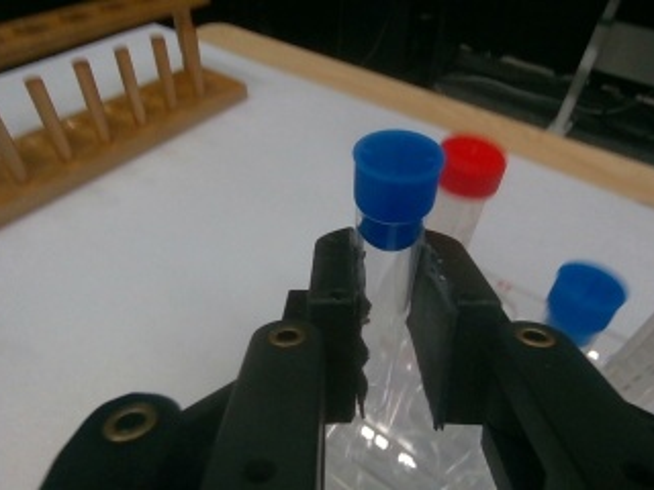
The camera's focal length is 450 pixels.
1. At what distance from the camera does the red-capped tube located at (471, 170) appear, in inches? Round it. Write numbers in words.
five inches
2. Is the gap between the camera and the blue-capped tube located at (397, 174) smaller than 5.2 inches? Answer yes or no.
yes
3. what is distance between the red-capped tube located at (471, 170) and pixel (440, 390)
[inches] Round it. Write numbers in words.
three inches
4. Quick one: depth of pixel (303, 107), in inches? Round it. Write numbers in words.
sixteen inches
5. Depth of pixel (424, 123) minus depth of pixel (440, 390), in inches? Round it. Write numbers in words.
twelve inches
6. Distance of pixel (608, 372) from the lens, in inches? Round it. Write numbers in words.
six inches
